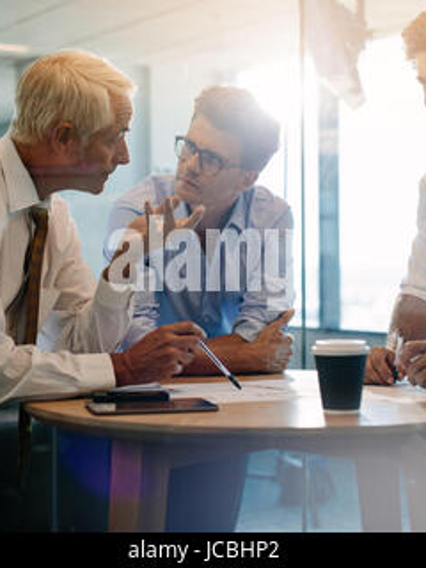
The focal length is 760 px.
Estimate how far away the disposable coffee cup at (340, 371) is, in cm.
128.3
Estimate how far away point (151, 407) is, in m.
1.28
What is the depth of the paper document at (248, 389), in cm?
153.8
